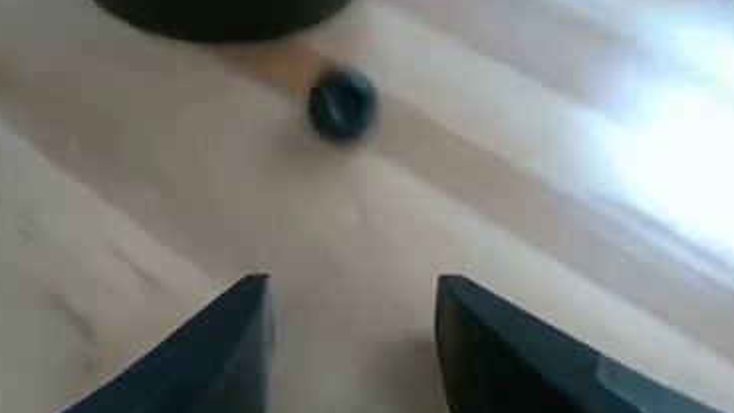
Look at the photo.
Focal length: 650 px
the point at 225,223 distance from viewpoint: 4.9 inches
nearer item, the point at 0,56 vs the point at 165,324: The point at 165,324
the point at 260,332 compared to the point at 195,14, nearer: The point at 260,332
